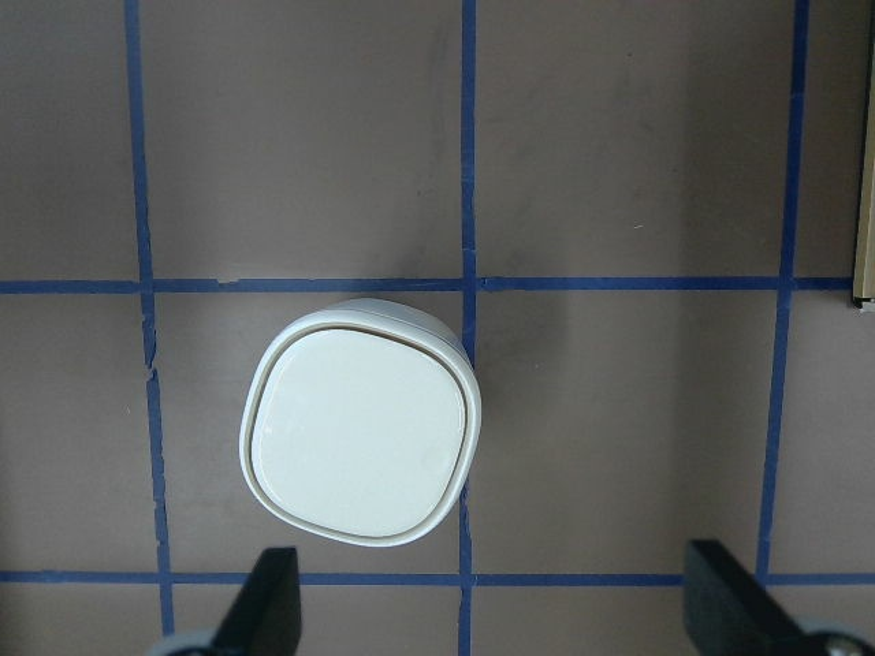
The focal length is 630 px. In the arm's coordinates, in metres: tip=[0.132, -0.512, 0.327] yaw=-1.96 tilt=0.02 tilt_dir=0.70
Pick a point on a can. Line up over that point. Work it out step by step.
Can: at (362, 435)
Spot straight below the gripper: (470, 405)
Offset right in the picture ≈ -0.060 m
Offset up in the picture ≈ -0.016 m
Picture right, in the arm's axes = (cos(yaw), sin(yaw)) = (cos(-1.96), sin(-1.96)) = (-0.379, -0.925)
Picture up, in the arm's axes = (-sin(yaw), cos(yaw)) = (0.925, -0.379)
Move = offset right × picture right + offset up × picture up = -0.060 × (-0.379, -0.925) + (-0.016) × (0.925, -0.379) = (0.008, 0.062) m
New position = tip + move = (0.132, -0.512) + (0.008, 0.062) = (0.140, -0.450) m
Distance to move = √(0.008² + 0.062²) = 0.063 m
Lined up before moving (within 0.02 m)? 0.063 ≥ 0.02, so no
